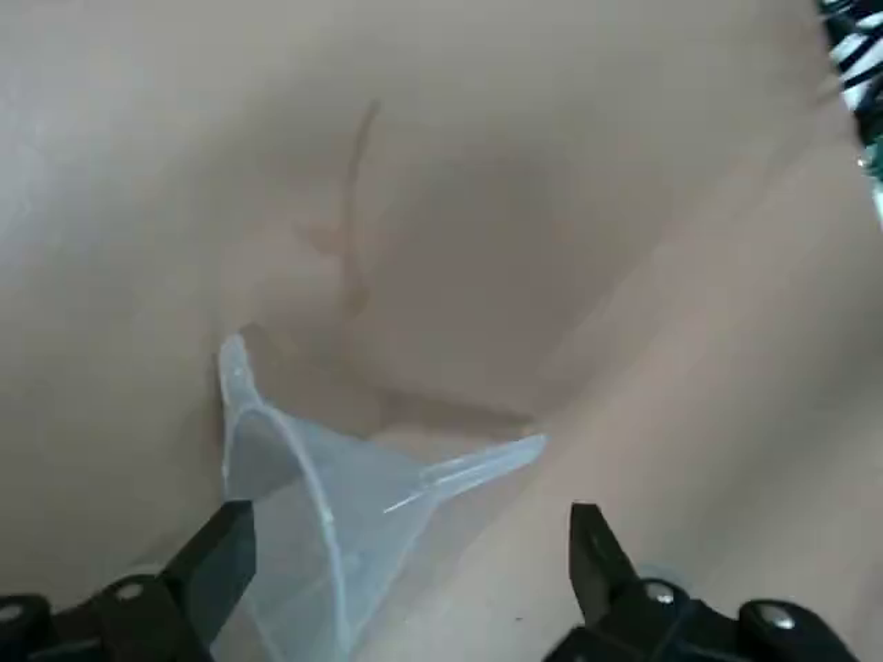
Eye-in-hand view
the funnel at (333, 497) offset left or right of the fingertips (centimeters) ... left by 3.8
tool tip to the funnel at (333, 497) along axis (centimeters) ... 5.8
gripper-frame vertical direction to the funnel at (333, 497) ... down
